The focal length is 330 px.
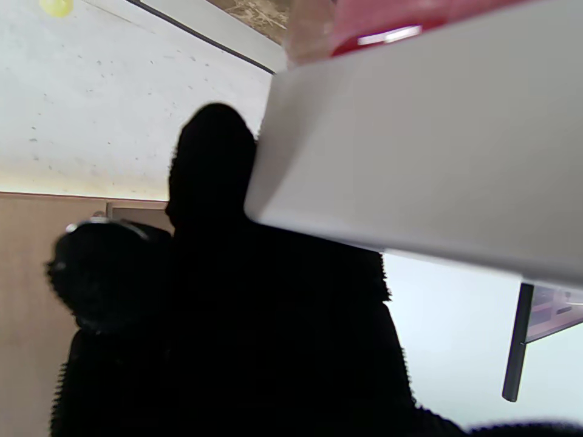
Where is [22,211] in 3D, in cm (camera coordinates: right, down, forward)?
(-38.3, -1.0, 46.2)

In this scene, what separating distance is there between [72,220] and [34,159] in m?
0.10

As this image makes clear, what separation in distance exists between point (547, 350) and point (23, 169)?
1.82 meters

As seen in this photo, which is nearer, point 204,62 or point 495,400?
point 204,62

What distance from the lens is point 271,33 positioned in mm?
641

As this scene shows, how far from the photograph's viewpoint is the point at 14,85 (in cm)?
44.5

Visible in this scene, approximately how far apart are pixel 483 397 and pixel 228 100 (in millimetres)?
1632

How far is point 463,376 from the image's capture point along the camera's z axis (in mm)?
1522

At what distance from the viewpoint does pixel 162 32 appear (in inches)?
22.67

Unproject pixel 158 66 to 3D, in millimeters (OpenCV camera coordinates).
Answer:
(-238, -272, 584)

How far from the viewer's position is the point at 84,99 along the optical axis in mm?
513

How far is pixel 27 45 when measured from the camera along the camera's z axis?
44.7cm

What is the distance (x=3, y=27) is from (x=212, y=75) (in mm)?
331

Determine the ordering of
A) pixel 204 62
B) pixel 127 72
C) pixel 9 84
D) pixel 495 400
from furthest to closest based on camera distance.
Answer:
pixel 495 400, pixel 204 62, pixel 127 72, pixel 9 84

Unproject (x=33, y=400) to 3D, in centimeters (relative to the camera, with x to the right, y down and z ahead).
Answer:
(-38.1, 26.9, 47.7)

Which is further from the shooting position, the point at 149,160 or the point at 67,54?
the point at 149,160

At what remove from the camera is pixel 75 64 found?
19.47 inches

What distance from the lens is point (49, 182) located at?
0.49 meters

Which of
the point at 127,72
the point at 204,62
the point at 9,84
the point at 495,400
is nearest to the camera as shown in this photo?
the point at 9,84

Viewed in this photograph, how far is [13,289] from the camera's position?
45.2 centimetres

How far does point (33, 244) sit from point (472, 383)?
1.73m

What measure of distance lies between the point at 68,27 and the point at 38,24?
0.04m

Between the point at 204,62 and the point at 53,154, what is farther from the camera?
the point at 204,62
